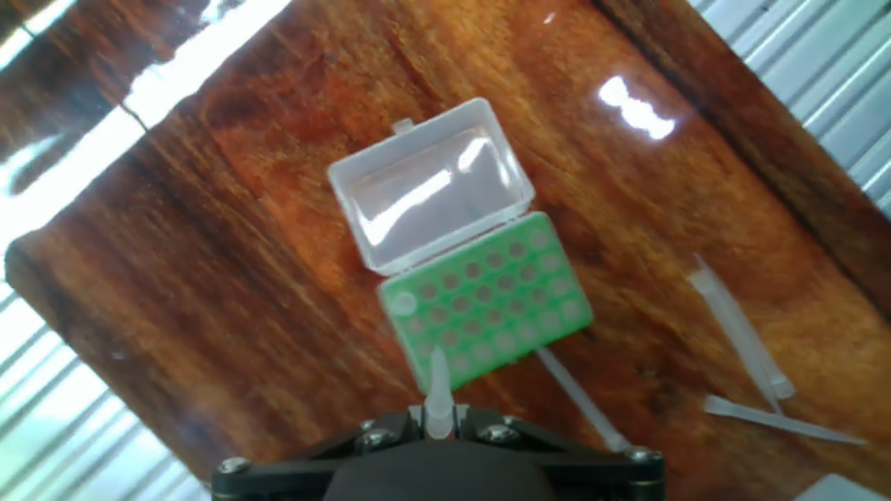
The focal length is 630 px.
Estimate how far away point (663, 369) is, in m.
0.569
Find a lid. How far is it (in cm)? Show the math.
Pixel: (432, 187)
Opposite edges: (348, 222), (508, 144)
Size in pixels = √((508 − 348)² + (222 − 144)²) = 178 px
Actual size ≈ 15.5 cm
Depth = focal length × actual size / size in pixels = 630 × 15.5 / 178 = 54.9 cm
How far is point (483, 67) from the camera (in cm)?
56.4
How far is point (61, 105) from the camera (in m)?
0.551
